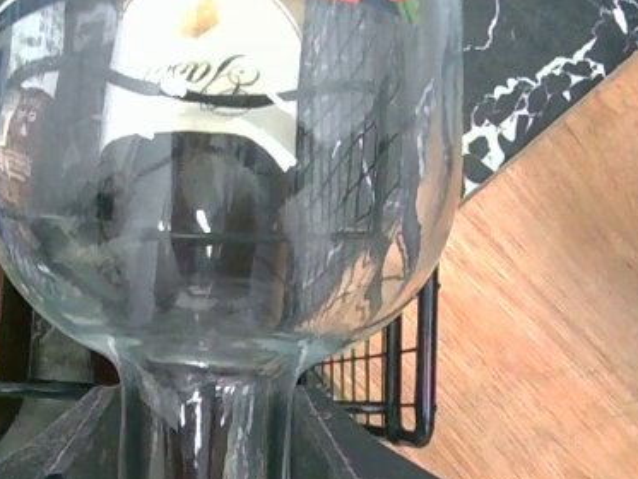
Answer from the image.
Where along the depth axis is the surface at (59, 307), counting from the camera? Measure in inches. The depth of the surface at (59, 307) is 4.5 in.
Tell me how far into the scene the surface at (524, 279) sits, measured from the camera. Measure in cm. The depth of the surface at (524, 279) is 32.2 cm.
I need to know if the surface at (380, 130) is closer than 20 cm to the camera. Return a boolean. true
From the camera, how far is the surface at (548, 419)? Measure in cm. The depth of the surface at (548, 419) is 31.3 cm.
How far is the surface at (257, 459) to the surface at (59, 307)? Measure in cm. The Euclidean distance from the surface at (257, 459) to the surface at (59, 307) measures 4.1 cm.
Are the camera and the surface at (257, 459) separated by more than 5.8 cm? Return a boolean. true
